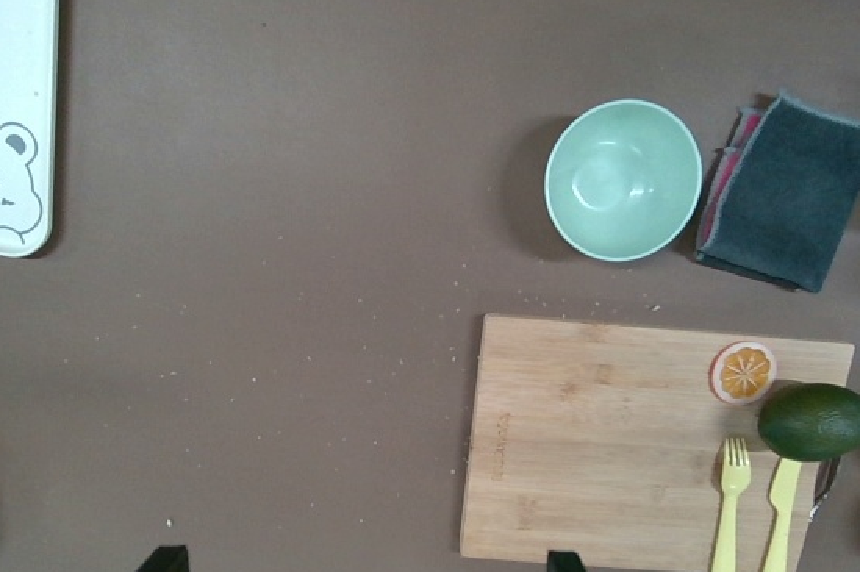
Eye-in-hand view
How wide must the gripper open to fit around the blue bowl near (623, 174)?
11.6 centimeters.
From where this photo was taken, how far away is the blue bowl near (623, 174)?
49.3 centimeters.
